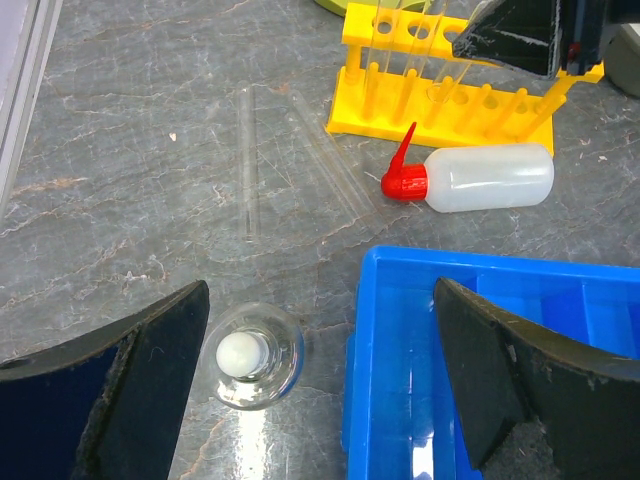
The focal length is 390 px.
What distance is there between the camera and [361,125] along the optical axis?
39.7 cm

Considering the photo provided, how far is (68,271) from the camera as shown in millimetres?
353

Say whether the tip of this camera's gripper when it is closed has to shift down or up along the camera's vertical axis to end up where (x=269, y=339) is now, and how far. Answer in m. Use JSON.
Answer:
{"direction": "down", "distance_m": 0.052}

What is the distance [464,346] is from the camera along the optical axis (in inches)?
4.65

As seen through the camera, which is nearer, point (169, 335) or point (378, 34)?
point (169, 335)

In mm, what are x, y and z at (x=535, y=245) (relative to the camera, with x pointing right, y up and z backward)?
(203, -4, -377)

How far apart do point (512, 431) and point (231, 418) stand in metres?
0.277

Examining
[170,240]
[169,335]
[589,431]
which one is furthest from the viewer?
[170,240]

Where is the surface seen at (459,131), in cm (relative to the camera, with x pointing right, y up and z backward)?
(13.6, 11.1, -39.6)

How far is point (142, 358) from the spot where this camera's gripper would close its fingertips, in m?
0.070

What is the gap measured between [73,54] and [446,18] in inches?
15.75

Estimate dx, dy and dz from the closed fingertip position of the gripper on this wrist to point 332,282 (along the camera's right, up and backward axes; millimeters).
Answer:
(8, -19, -209)

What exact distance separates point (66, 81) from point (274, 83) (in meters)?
0.226

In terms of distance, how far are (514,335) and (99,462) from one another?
3.67 inches

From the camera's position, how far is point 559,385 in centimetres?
7.1

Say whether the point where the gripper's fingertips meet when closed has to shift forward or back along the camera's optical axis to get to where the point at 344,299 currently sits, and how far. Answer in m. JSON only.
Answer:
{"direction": "forward", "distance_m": 0.204}

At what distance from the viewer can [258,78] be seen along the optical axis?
431 millimetres

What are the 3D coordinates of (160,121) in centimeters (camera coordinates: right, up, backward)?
(-17.3, 12.6, -40.8)

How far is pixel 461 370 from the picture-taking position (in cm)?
12.0

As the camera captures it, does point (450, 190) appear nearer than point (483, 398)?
No

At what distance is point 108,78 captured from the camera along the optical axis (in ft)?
1.392

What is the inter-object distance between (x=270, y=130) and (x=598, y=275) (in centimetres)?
31.8

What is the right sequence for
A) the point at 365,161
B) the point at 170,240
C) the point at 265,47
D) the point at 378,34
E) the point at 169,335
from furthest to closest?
the point at 265,47
the point at 365,161
the point at 170,240
the point at 378,34
the point at 169,335

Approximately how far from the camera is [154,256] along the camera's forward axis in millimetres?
361

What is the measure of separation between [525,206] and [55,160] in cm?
47.4

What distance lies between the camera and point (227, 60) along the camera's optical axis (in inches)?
17.20

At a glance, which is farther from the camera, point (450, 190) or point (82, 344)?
point (450, 190)
